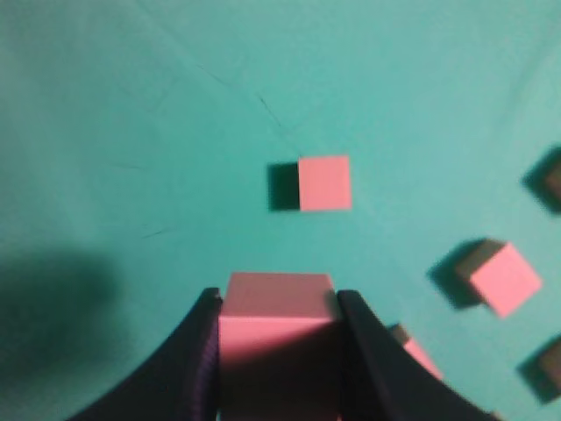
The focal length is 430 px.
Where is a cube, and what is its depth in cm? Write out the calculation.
Position in the image: (324, 175)
Edge pixels: (323, 156), (326, 210)
Apparent span = sqrt((326 - 323)**2 + (210 - 156)**2) = 54 px
Actual span ~ 3.1 cm
Depth = focal length * actual span / apparent span = 430 * 3.1 / 54 = 24.7 cm
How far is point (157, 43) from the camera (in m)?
0.280
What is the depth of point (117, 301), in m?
0.282
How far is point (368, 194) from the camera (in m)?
0.285
